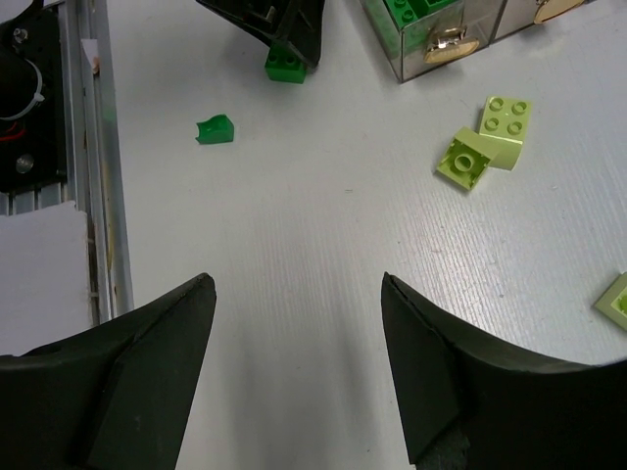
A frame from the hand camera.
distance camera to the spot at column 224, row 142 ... 13.6 inches
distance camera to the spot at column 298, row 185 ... 12.7 inches
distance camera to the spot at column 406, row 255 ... 11.6 inches
